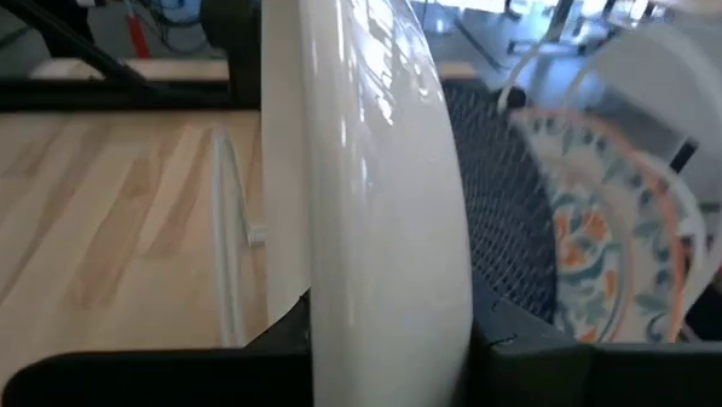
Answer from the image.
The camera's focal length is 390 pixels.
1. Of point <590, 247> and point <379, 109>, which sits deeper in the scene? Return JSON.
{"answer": "point <590, 247>"}
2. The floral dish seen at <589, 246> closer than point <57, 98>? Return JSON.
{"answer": true}
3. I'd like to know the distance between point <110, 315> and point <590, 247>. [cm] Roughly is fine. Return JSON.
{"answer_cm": 35}
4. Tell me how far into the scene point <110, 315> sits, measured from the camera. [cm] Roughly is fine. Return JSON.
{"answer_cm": 32}
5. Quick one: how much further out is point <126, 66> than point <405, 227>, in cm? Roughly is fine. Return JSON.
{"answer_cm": 48}
